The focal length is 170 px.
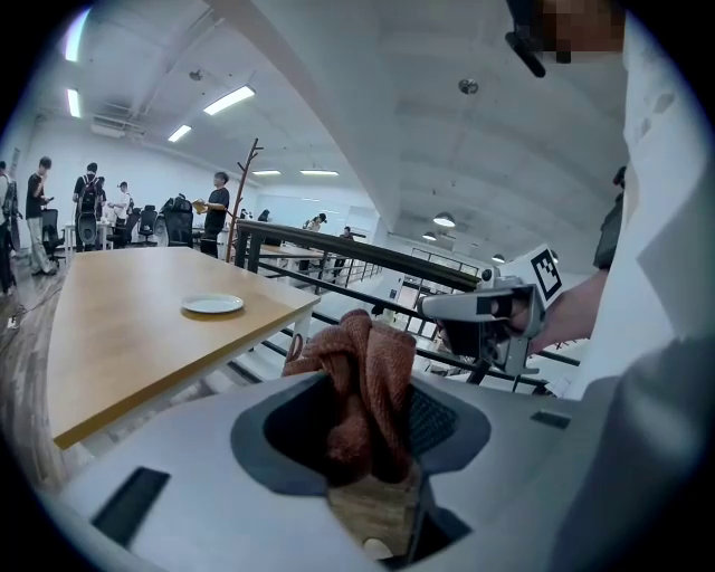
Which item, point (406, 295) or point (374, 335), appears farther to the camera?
point (406, 295)

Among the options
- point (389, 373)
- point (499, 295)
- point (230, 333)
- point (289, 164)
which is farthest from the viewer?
point (289, 164)

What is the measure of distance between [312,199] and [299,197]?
49.4 centimetres

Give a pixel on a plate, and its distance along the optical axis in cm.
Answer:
[212,304], 36.8 cm

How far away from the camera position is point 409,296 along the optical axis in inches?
236.24

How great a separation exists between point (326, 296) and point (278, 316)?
2211mm

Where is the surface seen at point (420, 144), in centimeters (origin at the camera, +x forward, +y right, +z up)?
(268.8, 124.9, 279.9)

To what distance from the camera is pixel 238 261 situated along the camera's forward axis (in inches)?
37.35

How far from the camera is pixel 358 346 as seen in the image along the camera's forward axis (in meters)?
0.094

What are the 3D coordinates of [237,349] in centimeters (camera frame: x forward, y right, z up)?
(29.7, -25.2, -13.6)

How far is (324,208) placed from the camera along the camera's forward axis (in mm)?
4953

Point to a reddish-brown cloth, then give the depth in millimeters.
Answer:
(363, 384), 86 millimeters

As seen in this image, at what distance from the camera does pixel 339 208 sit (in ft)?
16.143

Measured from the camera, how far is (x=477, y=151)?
2.334m

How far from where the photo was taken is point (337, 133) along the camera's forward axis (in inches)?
57.00

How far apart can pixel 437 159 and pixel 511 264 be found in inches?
161.36

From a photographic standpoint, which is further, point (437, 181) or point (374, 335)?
point (437, 181)

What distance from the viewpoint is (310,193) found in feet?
16.254

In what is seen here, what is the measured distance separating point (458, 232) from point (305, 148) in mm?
5442
